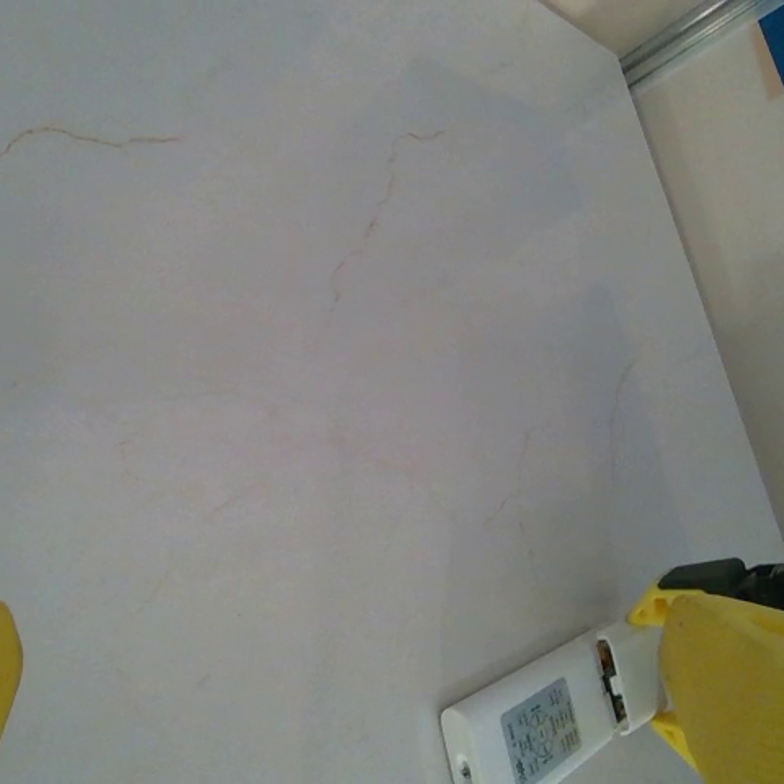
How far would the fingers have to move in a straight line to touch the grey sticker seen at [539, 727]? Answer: 27.5 cm
